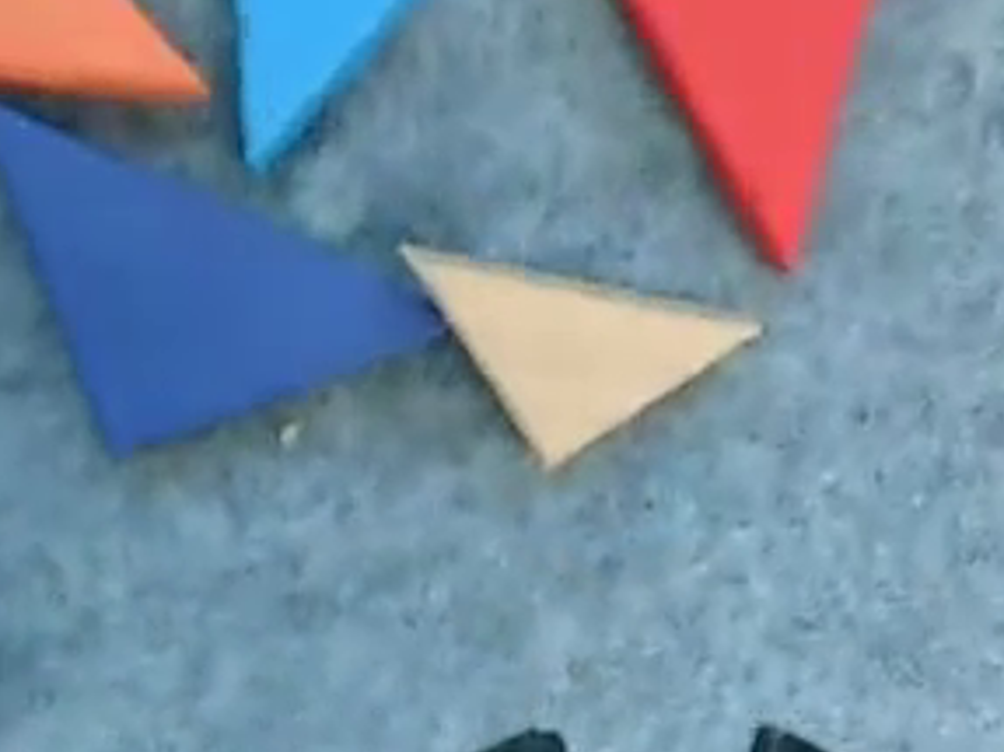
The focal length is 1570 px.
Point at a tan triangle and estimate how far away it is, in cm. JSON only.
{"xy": [568, 348], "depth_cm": 20.1}
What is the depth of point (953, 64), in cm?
21.8
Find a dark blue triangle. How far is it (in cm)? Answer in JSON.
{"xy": [169, 285], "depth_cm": 20.0}
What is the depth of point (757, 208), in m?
0.21
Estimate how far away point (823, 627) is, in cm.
21.9
